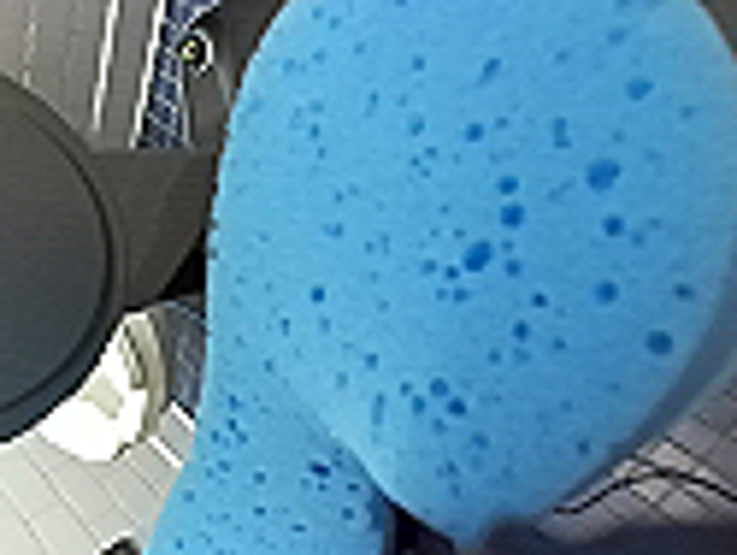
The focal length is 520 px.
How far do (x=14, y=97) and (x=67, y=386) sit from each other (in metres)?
0.101

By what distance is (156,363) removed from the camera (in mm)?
706

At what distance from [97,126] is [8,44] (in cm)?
25.2

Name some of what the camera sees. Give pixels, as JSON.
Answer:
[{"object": "sponge", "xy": [486, 268]}]

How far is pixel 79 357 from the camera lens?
7.11 inches

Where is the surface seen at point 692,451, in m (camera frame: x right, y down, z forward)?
(0.414, 0.223, 0.673)

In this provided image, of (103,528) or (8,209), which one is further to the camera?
(103,528)

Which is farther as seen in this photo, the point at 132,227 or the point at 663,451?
the point at 663,451

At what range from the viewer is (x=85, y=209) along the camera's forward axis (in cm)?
18.2

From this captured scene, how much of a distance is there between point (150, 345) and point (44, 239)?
57.1 cm

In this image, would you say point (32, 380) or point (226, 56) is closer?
point (32, 380)

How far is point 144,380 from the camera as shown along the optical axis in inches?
27.49

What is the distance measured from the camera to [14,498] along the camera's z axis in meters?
1.015

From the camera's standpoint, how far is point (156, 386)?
717 millimetres

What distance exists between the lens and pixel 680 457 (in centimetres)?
68.2

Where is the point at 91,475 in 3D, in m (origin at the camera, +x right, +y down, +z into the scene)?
(-0.598, 0.427, 1.076)

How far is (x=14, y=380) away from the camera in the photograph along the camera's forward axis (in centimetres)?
16.4

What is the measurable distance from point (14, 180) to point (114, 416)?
651 mm
